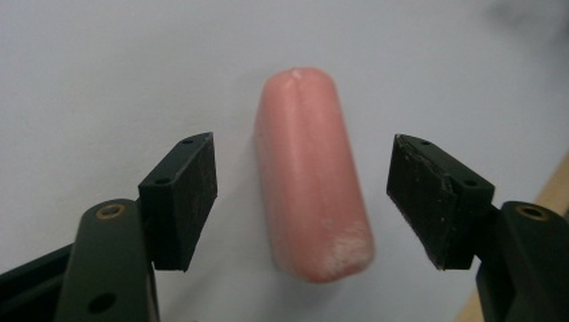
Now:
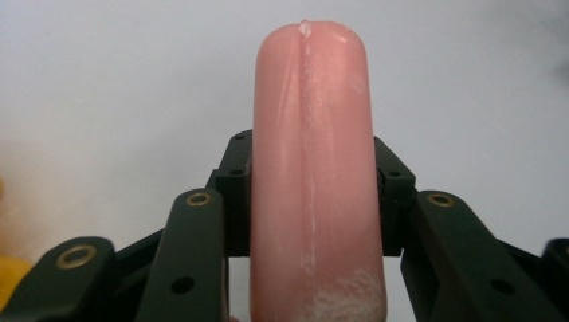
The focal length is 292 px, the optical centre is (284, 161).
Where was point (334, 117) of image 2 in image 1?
moved
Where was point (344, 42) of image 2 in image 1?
moved
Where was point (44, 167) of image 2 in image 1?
out of view
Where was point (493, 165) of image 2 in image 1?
[414, 120]
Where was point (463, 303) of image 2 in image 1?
on the gripper
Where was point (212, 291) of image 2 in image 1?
on the gripper
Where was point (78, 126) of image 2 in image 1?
out of view
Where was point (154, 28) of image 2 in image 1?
out of view
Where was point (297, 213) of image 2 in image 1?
moved
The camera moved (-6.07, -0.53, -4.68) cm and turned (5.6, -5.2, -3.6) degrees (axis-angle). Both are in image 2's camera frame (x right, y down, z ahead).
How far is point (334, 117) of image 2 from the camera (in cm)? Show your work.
Match in image 1: it moved, so can't triangulate
Depth: about 7.8 cm
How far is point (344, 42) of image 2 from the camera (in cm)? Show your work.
Match in image 1: it moved, so can't triangulate
Depth: about 8.4 cm
